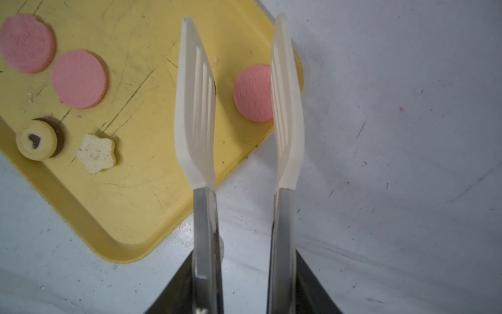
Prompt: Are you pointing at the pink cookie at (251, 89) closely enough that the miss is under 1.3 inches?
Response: no

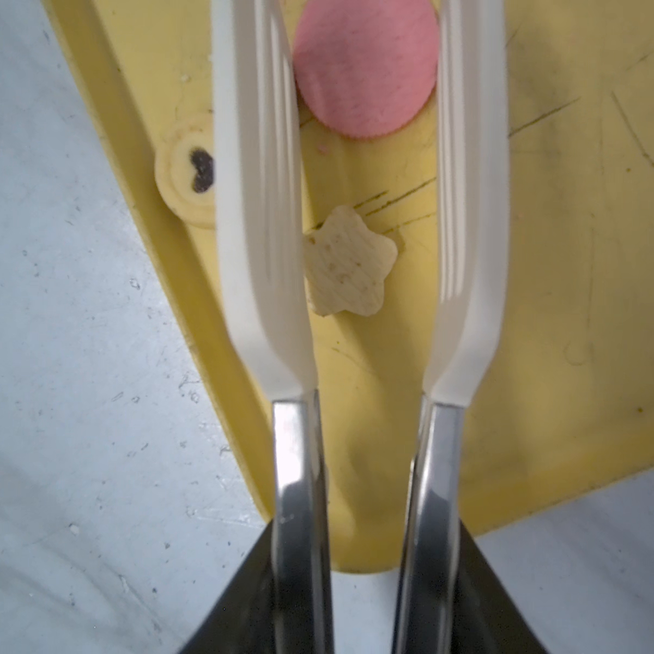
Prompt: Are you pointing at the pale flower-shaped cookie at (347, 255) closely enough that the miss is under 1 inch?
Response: no

